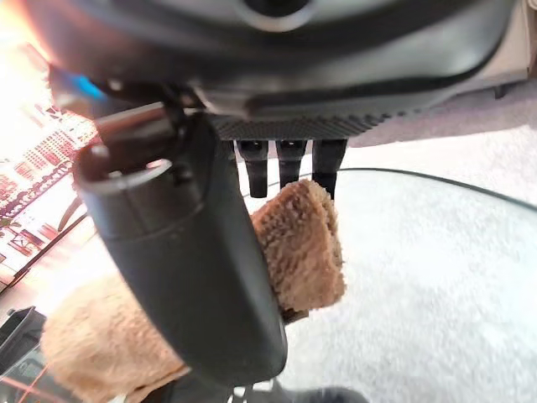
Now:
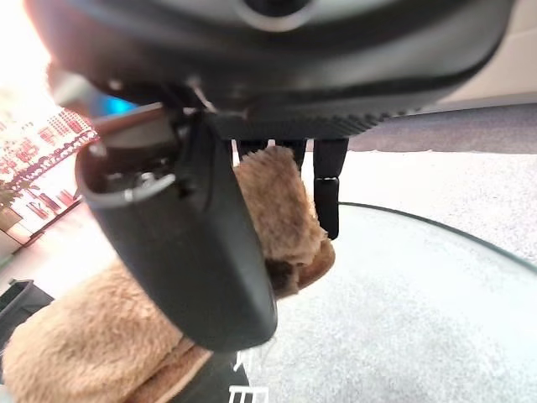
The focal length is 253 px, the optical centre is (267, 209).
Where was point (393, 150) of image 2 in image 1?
[365, 145]
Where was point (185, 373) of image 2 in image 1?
hidden
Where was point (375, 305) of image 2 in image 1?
[365, 281]
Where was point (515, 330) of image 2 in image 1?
[487, 281]
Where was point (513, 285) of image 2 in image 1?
[480, 245]
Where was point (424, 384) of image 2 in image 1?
[415, 339]
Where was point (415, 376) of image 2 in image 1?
[407, 334]
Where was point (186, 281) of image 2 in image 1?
on the gripper
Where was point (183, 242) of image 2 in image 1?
on the gripper
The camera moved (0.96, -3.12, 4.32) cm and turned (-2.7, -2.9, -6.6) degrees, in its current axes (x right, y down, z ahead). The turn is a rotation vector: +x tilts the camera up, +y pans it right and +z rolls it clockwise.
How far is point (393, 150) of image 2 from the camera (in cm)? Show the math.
Same point in image 1: (365, 145)
Lens distortion: small
Corrected for the turn = (365, 145) rotated by (2.7, 2.9, 6.6) degrees = (389, 144)
Parallax in y = 144 - 150 = -6 px, too small to triangulate
Depth ≈ 81.1 cm
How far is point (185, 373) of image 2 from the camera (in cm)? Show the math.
Same point in image 1: hidden, so can't triangulate
Depth ≈ 12.4 cm
